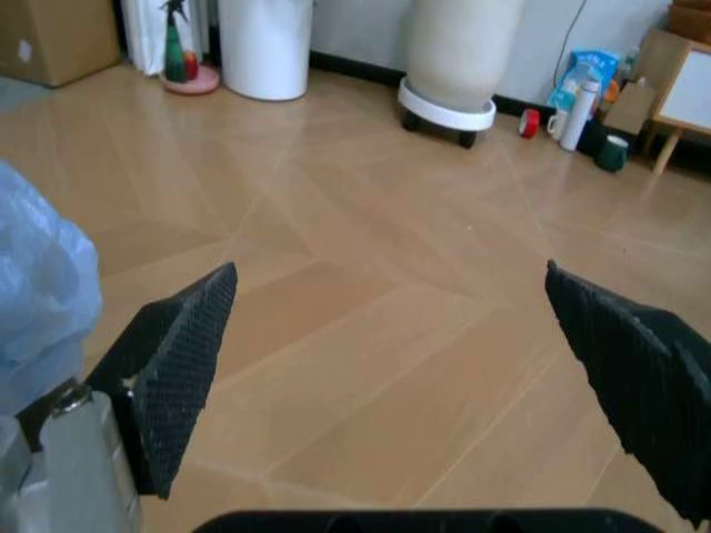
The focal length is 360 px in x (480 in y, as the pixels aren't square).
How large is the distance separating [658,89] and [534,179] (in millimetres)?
651

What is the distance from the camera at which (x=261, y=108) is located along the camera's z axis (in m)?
1.36

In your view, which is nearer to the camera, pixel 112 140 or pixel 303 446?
pixel 303 446

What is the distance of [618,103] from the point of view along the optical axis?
1.46m

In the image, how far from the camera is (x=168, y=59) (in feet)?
4.29

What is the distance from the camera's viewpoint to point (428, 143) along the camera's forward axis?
137.3 cm

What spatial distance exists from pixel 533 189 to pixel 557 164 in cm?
28.2

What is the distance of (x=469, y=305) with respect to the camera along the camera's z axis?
788 mm

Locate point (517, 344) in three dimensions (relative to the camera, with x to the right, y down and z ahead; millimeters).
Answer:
(336, 117, 731)

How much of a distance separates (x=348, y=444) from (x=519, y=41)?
1.69m

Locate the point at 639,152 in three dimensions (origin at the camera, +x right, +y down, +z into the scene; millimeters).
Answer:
(1363, -411, 1688)

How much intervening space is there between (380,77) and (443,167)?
2.411 feet

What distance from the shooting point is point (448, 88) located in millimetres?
1295

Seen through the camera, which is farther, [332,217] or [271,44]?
[271,44]

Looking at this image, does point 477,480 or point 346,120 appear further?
point 346,120

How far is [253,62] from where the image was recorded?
4.403 feet

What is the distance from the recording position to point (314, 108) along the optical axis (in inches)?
56.79

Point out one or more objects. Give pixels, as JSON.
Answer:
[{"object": "blue bag", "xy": [40, 299]}]
